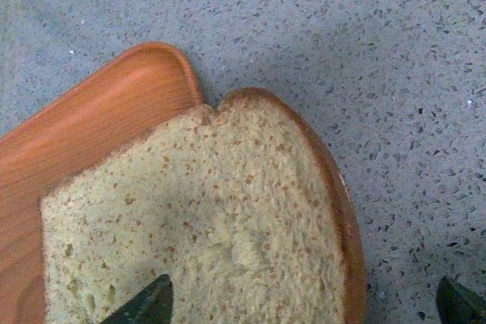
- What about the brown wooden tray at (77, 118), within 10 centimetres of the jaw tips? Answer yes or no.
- No.
